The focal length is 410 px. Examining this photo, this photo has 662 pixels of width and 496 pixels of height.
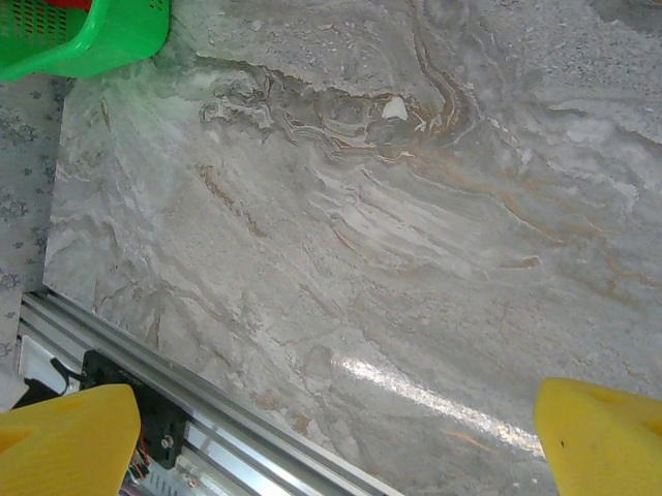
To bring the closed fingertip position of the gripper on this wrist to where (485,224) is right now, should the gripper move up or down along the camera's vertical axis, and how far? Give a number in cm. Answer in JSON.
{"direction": "up", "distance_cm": 5.2}

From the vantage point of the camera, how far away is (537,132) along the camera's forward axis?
26.2 cm

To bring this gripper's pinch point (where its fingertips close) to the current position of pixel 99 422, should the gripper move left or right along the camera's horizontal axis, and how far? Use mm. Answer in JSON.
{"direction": "left", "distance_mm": 48}

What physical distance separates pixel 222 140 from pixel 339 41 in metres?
0.152

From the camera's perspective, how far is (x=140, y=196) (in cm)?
48.4

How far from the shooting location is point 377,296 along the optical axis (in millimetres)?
322

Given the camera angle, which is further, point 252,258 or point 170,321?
point 170,321

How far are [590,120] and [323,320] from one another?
0.241 m

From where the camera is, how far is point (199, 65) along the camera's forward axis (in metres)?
0.430

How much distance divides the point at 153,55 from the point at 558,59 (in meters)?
0.428

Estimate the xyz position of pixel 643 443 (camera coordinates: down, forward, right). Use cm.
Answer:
(3.1, 6.3, 4.9)

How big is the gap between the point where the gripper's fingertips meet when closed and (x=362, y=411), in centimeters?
25.6

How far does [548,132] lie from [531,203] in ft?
0.151

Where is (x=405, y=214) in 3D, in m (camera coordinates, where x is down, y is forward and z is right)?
(-0.026, 0.309, 0.056)

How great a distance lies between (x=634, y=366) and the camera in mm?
236

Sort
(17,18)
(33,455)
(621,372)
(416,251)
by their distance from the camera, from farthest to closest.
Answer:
(17,18) > (416,251) > (621,372) > (33,455)

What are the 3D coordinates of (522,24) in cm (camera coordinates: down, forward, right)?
(-15.0, 26.7, 12.7)

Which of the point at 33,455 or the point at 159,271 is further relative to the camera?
the point at 159,271

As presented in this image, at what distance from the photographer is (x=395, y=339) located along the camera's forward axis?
0.314m

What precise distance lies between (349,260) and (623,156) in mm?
198

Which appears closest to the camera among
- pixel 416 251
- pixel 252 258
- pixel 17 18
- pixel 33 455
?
pixel 33 455

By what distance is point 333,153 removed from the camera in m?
0.343

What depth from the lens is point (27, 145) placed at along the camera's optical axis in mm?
605

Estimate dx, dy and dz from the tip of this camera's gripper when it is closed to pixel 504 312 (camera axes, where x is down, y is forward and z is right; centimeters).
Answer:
(0.8, 17.9, 11.5)

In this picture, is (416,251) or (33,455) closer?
(33,455)

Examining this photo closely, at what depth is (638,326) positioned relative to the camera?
0.234 m

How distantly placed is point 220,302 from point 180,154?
171mm
